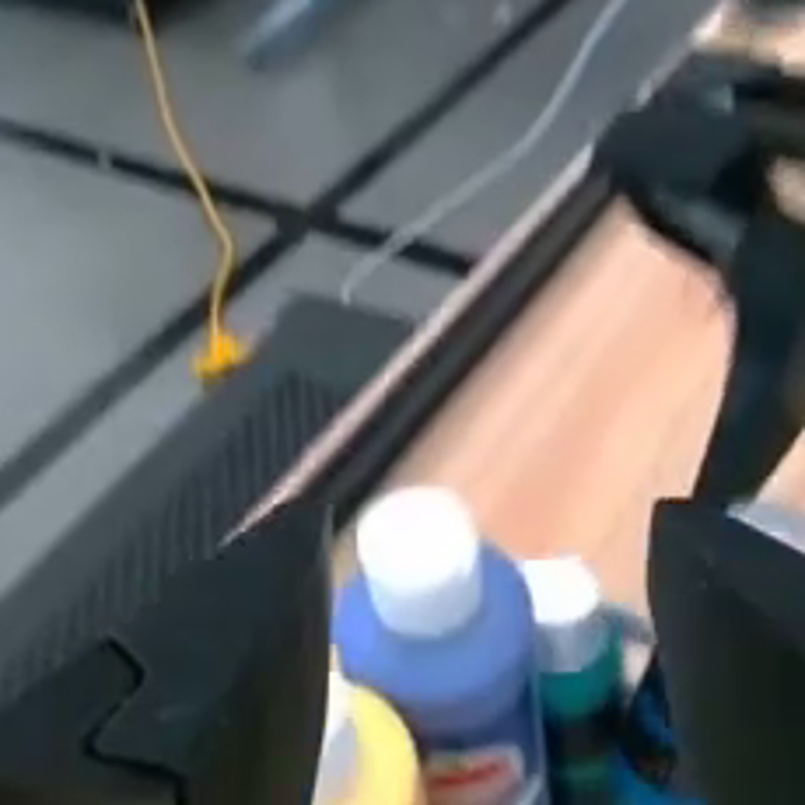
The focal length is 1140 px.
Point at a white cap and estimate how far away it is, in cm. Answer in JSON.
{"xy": [411, 530], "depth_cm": 26.0}
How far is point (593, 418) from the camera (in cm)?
51.4
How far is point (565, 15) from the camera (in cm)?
272.8
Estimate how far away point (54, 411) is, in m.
1.875
